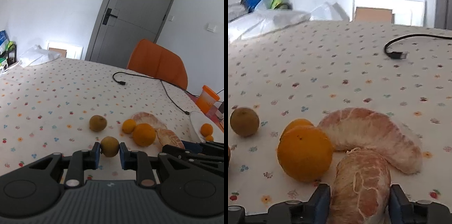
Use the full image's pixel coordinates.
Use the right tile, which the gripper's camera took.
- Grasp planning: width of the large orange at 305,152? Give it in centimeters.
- 4.1 centimeters
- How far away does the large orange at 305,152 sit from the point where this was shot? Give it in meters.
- Around 0.169 meters.
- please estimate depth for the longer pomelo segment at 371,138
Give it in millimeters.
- 203 millimeters, roughly.
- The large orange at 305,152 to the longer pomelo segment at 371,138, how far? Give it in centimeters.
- The distance is about 5.5 centimeters.
